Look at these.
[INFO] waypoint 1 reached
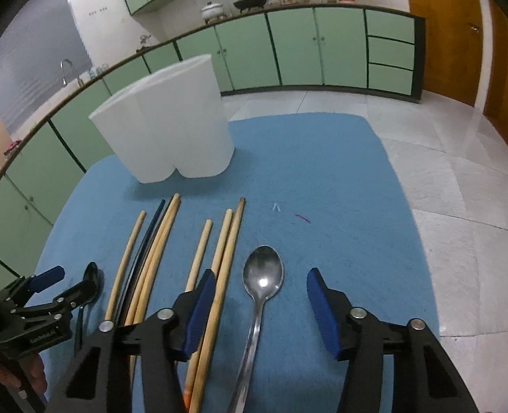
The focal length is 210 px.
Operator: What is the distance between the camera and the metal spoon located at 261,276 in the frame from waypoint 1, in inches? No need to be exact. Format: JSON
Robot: {"answer_in": 5}
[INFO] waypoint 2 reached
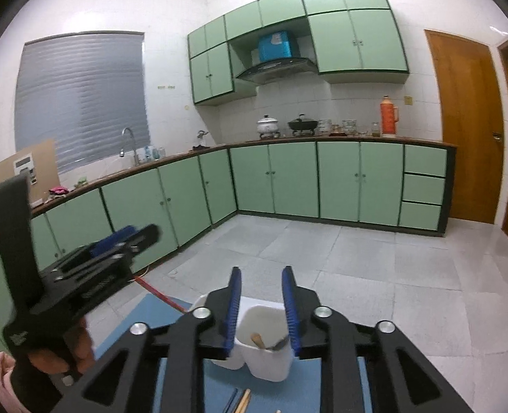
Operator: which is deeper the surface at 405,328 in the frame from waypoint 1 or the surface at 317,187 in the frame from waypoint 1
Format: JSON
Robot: {"answer": "surface at 317,187 in the frame from waypoint 1"}
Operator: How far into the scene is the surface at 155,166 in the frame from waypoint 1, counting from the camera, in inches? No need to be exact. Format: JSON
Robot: {"answer_in": 9}
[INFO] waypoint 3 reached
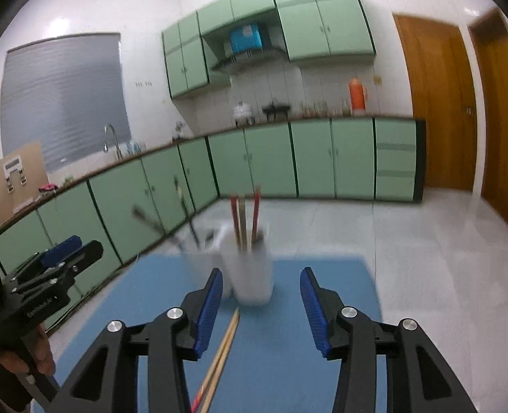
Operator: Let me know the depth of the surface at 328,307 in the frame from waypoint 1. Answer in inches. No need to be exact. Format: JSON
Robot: {"answer_in": 3}
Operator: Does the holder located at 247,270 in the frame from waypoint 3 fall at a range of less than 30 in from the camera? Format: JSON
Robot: {"answer": true}
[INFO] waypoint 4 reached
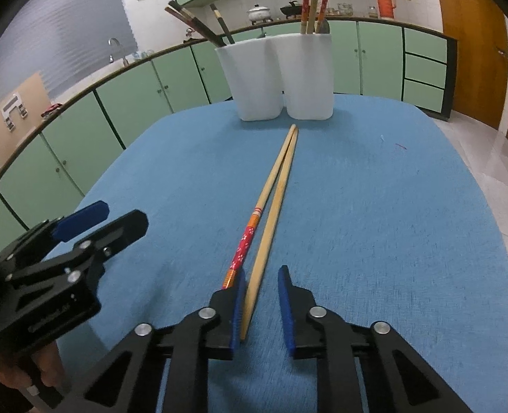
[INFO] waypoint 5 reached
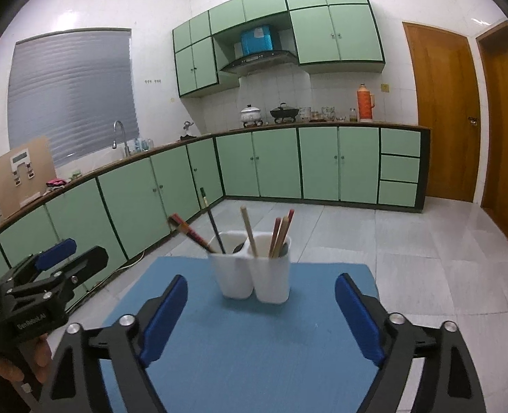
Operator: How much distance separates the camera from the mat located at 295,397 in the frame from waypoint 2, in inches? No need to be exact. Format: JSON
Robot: {"answer_in": 8}
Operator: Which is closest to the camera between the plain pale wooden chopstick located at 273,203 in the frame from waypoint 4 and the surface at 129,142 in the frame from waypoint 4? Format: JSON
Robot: {"answer": "plain pale wooden chopstick located at 273,203 in the frame from waypoint 4"}
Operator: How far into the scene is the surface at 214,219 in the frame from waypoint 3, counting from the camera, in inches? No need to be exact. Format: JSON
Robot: {"answer_in": 77}
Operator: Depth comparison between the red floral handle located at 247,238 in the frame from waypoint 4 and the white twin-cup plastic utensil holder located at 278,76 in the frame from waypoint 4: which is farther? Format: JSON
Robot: {"answer": "white twin-cup plastic utensil holder"}
